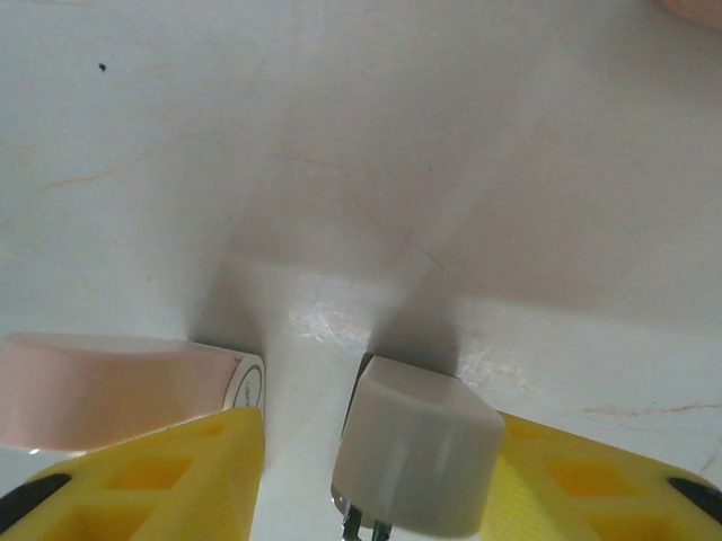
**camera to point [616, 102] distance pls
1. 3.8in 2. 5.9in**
1

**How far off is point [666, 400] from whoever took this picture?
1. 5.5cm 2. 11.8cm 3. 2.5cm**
2

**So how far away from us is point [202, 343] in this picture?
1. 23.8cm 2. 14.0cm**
2

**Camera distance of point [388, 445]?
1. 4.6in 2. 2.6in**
2

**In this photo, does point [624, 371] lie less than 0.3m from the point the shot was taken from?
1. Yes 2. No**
1

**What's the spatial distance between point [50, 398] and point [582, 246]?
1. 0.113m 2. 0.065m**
1

